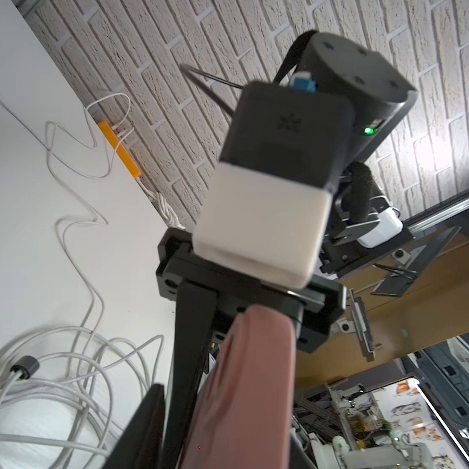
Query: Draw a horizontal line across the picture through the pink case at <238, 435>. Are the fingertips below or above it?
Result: In the picture, the fingertips are above the pink case at <238, 435>.
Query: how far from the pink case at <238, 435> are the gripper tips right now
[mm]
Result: 45 millimeters in a straight line.
